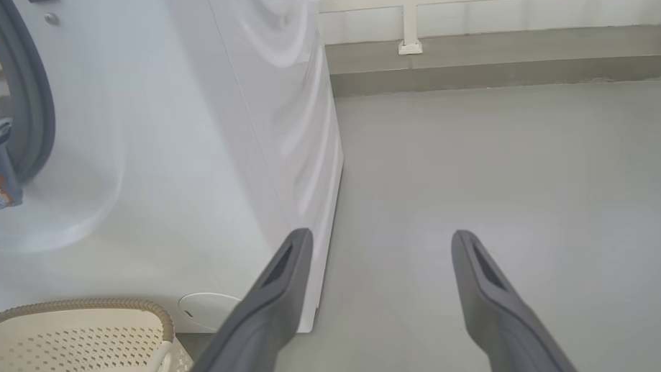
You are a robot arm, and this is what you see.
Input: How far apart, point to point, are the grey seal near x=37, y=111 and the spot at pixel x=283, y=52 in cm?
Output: I get 23.3 cm.
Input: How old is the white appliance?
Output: The photo doesn't show how old it is.
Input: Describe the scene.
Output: A white front-loading machine stands on a smooth grey floor, with a perforated cream basket in front of it. A low grey ledge and a pale wall run along the back. Two grey gripper fingers reach in from the bottom edge.
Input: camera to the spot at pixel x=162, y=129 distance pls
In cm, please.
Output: About 28.7 cm.
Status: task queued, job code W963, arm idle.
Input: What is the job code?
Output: W963
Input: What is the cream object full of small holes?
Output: It is a basket with a brownish rim, probably for laundry.
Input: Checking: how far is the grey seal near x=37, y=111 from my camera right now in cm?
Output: It's about 31.4 cm away.
